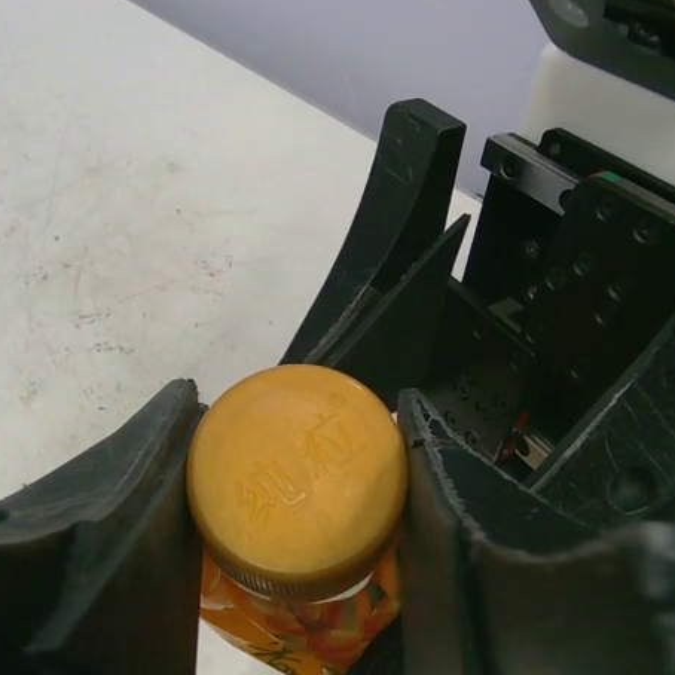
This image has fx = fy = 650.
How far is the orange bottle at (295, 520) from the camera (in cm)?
10.7
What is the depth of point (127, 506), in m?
0.082
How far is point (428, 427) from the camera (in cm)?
11.3
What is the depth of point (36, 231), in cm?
53.1
